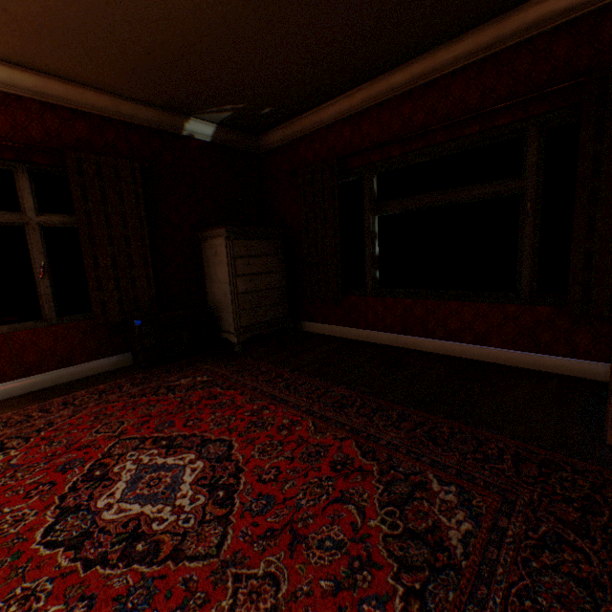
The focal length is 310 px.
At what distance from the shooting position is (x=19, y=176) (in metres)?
3.16

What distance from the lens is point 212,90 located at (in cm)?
357

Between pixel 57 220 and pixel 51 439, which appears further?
pixel 57 220

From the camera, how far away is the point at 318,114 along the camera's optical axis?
4.15 m

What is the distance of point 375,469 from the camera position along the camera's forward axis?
1734mm

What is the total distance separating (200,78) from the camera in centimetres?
333

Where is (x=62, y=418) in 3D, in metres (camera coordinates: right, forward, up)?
(-2.05, 2.58, -0.95)

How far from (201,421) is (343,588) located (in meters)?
1.59

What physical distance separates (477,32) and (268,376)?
12.5ft

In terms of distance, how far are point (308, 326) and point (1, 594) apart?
13.6 feet

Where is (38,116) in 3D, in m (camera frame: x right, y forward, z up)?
(-2.75, 3.14, 1.95)

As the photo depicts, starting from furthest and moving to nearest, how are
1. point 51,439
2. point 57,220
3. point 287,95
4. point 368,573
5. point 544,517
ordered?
point 287,95, point 57,220, point 51,439, point 544,517, point 368,573

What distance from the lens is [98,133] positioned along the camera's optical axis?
3.52 metres

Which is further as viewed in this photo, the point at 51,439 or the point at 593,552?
the point at 51,439

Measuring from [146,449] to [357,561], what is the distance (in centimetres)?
150

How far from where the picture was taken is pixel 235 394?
9.20 feet

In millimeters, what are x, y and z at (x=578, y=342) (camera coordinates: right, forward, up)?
(2448, 2754, -331)

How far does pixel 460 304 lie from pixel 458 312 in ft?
0.29

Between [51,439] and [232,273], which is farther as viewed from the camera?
[232,273]

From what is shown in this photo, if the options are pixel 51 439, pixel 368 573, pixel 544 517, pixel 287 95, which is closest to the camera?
pixel 368 573

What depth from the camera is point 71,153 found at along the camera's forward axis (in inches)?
128

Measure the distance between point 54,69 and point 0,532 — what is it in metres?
3.89

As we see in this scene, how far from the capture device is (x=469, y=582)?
43.3 inches
